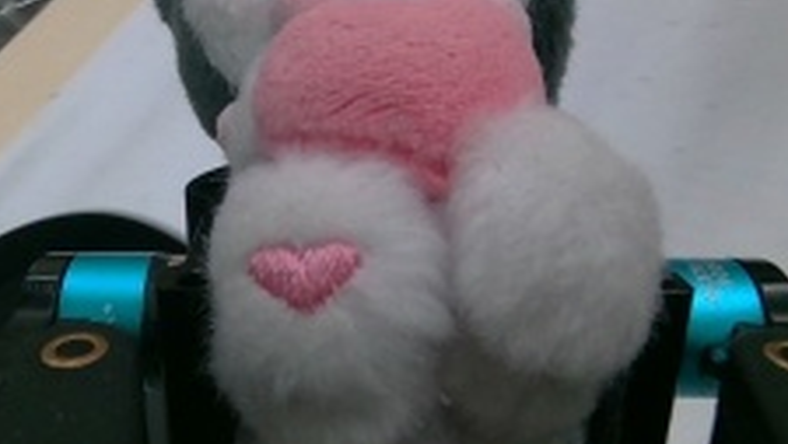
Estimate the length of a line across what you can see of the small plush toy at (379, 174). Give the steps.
Physical span: about 3.4 cm
Opposite edges: (226, 199), (596, 140)
Apparent span = sqrt((596 - 226)^2 + (199 - 140)^2) = 375 px
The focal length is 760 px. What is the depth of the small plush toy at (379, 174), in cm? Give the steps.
Distance = focal length * physical span / apparent span = 760 * 3.4 / 375 = 6.9 cm
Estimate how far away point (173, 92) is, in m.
0.407
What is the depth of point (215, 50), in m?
0.086
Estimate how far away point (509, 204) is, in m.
0.063
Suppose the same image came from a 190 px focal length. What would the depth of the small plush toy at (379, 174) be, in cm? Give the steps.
Distance = focal length * physical span / apparent span = 190 * 3.4 / 375 = 1.7 cm
